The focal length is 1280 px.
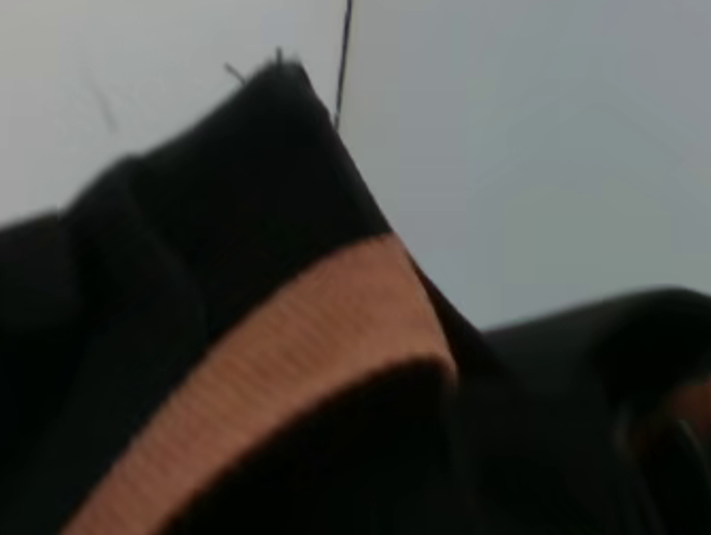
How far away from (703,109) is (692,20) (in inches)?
1.79

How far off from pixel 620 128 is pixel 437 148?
0.406ft

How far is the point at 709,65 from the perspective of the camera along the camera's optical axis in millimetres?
595

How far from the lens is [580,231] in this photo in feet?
2.09

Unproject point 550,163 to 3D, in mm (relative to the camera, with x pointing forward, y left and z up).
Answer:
(657, -100, 54)

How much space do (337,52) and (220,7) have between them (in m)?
0.07

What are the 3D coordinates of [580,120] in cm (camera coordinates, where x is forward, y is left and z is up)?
(64.6, -11.3, 7.4)

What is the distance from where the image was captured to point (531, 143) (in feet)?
2.19

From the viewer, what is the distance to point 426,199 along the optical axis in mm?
719

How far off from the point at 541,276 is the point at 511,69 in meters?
0.12

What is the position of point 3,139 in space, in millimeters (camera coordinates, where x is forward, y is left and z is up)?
(733, 190, 69)

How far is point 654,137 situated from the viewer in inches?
24.07

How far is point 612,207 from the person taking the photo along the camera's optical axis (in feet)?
2.05

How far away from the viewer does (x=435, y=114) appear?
720mm

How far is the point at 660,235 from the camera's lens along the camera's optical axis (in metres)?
0.60

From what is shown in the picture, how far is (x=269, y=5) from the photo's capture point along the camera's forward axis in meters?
0.77
